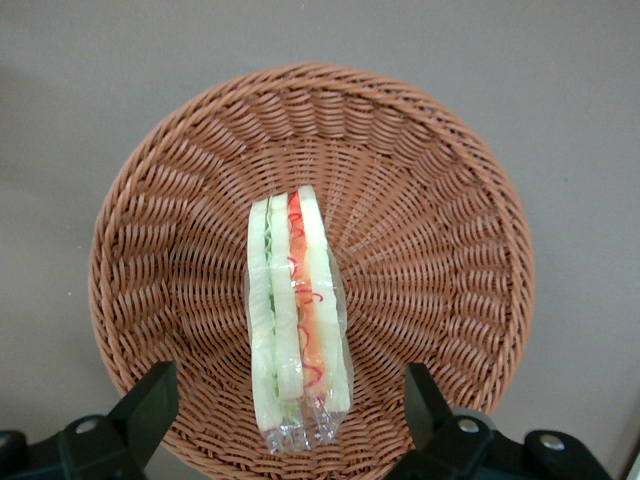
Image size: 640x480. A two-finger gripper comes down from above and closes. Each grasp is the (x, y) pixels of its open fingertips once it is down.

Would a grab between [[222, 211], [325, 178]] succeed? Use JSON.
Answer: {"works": false, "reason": "slips"}

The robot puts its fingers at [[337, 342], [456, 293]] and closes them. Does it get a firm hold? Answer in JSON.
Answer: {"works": false, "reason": "finger_hits_object"}

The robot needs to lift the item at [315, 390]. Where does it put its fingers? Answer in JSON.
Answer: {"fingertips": [[228, 317], [355, 284]]}

